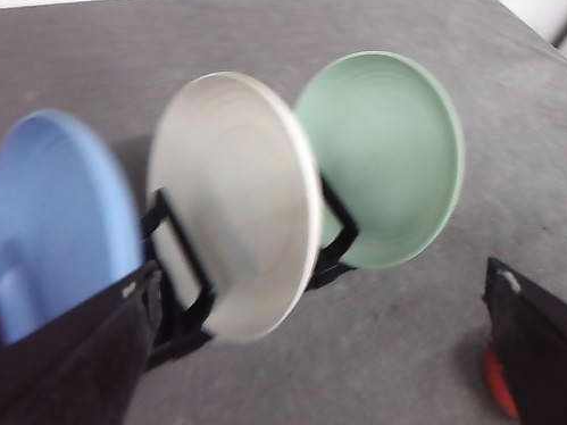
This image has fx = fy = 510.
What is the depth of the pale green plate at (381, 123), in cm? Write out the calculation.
True size: about 19.1 cm
Edge pixels: (358, 53), (419, 251)
Size in the image = sqrt((419 - 358)^2 + (251 - 53)^2) = 207 px
Distance = focal length * true size / size in the image = 510 * 19.1 / 207 = 47.1 cm
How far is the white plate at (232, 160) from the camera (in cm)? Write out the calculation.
True size: about 19.9 cm
Edge pixels: (190, 83), (290, 310)
Size in the image = sqrt((290 - 190)^2 + (310 - 83)^2) = 248 px
Distance = focal length * true size / size in the image = 510 * 19.9 / 248 = 40.9 cm
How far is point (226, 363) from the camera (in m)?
0.431
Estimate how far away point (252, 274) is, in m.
0.416
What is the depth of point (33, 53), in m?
0.589
